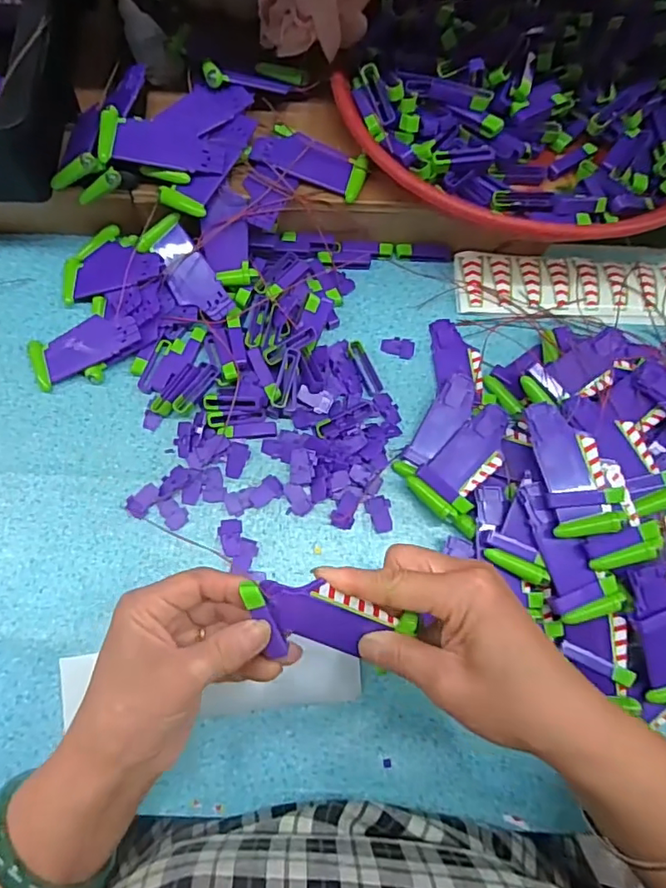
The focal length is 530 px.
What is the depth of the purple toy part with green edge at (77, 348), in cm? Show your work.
Edge pixels: (33, 370), (135, 320)
Physical size ≈ 9.0 cm
Size in pixels = √((135 - 33)² + (370 - 320)²) = 114 px
Depth = focal length · physical size / size in pixels = 530 · 9.0 / 114 = 41.8 cm
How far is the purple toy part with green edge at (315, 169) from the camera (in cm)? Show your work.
Edge pixels: (257, 139), (363, 185)
Physical size ≈ 9.0 cm
Size in pixels = √((363 - 257)² + (185 - 139)²) = 116 px
Depth = focal length · physical size / size in pixels = 530 · 9.0 / 116 = 41.1 cm
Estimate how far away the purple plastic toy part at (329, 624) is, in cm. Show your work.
Edge pixels: (252, 617), (418, 617)
Physical size ≈ 9.2 cm
Size in pixels = 418 - 252 = 166 px
Depth = focal length · physical size / size in pixels = 530 · 9.2 / 166 = 29.4 cm
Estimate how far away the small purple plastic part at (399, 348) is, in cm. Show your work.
Edge pixels: (380, 345), (415, 350)
Physical size ≈ 2.9 cm
Size in pixels = √((415 - 380)² + (350 - 345)²) = 35 px
Depth = focal length · physical size / size in pixels = 530 · 2.9 / 35 = 43.9 cm
